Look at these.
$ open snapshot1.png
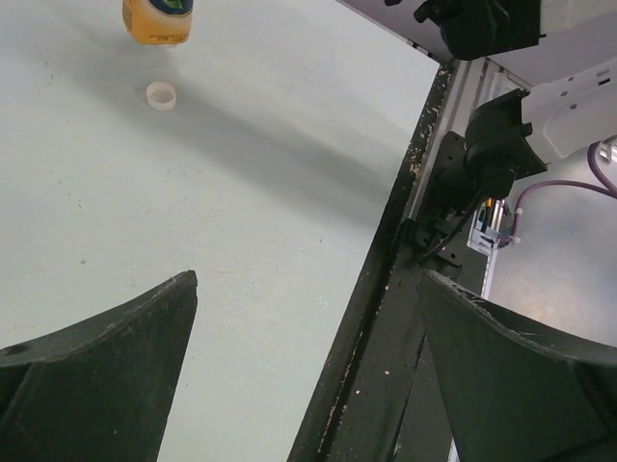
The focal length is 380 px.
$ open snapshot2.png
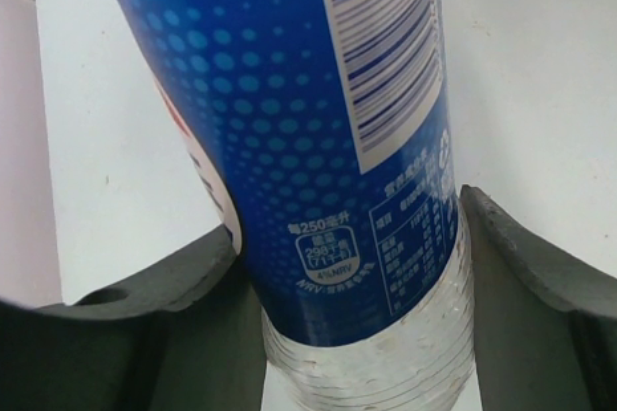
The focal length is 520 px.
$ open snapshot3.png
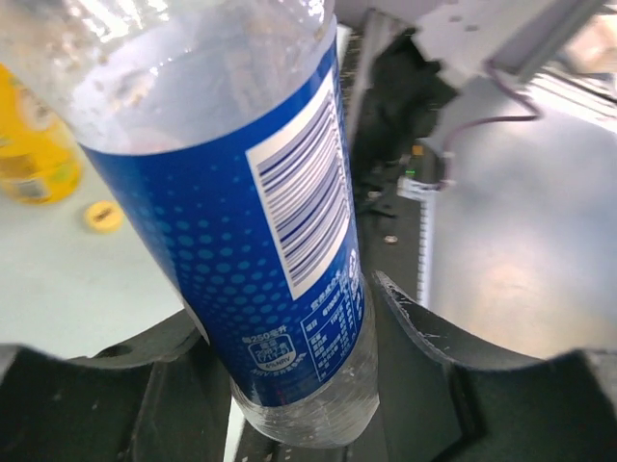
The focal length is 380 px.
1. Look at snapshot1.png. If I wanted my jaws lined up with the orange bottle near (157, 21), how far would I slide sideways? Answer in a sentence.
The TCP must translate sideways to align with the orange bottle near (157, 21), by 15.0 centimeters to the left.
